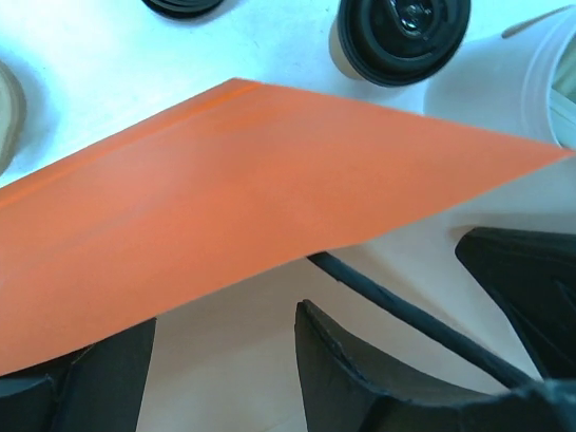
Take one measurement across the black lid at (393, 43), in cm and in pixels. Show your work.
True size ≈ 7.9 cm
Edges: (341, 43), (460, 43)
Apparent size = 460 - 341 = 119 px
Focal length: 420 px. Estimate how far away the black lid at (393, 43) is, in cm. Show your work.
Depth = focal length × true size / apparent size = 420 × 7.9 / 119 = 27.9 cm
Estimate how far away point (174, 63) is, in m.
0.36
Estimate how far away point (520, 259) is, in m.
0.13
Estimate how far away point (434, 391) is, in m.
0.07
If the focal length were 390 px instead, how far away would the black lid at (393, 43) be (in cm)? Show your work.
Depth = focal length × true size / apparent size = 390 × 7.9 / 119 = 25.9 cm
